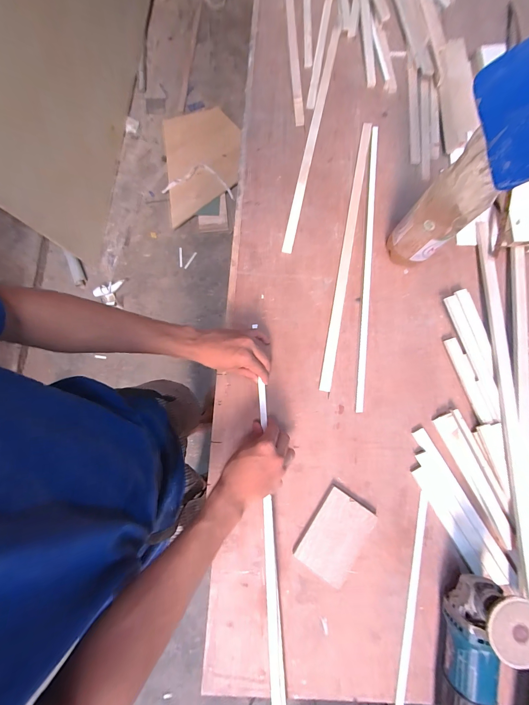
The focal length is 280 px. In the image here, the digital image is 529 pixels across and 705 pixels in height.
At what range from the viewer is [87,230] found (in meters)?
1.392

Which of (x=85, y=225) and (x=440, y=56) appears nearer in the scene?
(x=440, y=56)

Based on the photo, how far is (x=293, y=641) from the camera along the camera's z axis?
44.4 centimetres

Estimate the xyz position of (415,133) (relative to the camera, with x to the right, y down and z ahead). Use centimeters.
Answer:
(33.7, -48.9, 62.3)

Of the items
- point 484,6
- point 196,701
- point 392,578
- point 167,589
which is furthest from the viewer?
point 196,701

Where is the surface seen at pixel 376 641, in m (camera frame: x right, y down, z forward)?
(0.179, 0.464, 0.448)

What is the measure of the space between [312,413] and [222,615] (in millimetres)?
355

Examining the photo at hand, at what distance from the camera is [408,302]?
0.558 meters

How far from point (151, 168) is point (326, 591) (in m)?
2.065

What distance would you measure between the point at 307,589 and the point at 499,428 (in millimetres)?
427

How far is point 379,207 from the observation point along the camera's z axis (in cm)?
60.3

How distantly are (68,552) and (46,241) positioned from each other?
176.1 cm

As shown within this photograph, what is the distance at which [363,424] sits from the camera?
507 millimetres

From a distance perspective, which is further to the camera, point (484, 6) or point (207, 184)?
point (207, 184)

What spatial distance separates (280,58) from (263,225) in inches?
18.00

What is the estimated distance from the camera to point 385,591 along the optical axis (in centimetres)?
46.0

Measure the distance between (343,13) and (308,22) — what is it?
0.135 m

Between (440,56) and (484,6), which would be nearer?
(440,56)

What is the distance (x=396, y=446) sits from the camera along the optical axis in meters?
0.505

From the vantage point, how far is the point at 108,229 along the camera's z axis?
1.506 metres

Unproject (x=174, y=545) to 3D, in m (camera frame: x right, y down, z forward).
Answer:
(-0.107, 0.229, 0.331)

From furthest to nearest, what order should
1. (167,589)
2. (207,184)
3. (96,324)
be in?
(207,184)
(96,324)
(167,589)

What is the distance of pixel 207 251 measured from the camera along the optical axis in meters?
1.527
